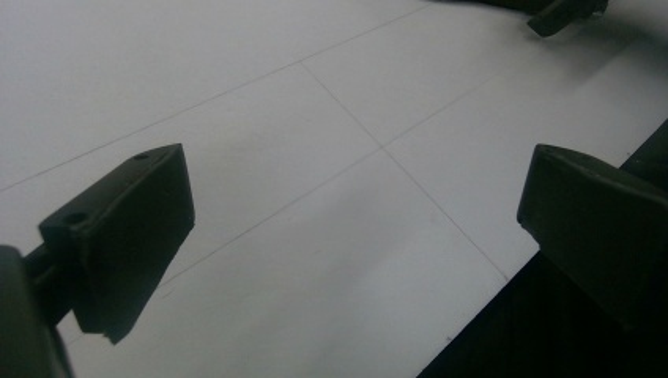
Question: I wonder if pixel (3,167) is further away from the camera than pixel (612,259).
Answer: Yes

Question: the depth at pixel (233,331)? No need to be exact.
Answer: Estimated at 160 mm.

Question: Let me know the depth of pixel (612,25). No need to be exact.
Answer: I'd say 329 mm.

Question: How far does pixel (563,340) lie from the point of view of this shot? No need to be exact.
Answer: I'd estimate 177 mm.

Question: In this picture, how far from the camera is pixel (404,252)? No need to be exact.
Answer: Depth: 190 mm.

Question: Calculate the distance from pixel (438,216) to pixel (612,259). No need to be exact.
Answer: approx 139 mm

